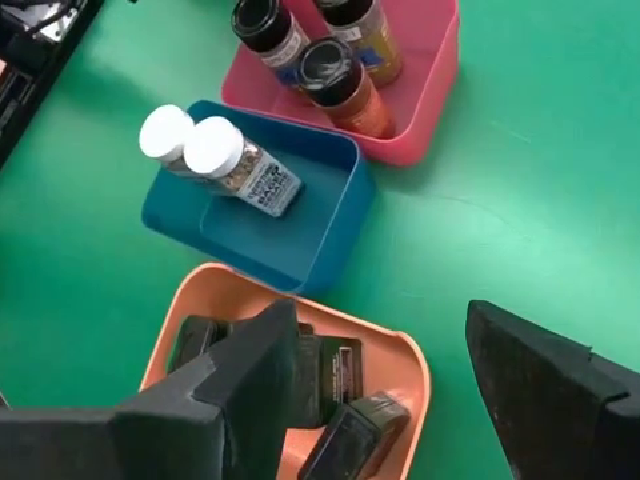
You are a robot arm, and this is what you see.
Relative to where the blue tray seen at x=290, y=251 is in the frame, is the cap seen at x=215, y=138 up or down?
up
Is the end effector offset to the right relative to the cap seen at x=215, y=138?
yes
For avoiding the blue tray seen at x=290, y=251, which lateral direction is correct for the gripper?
right
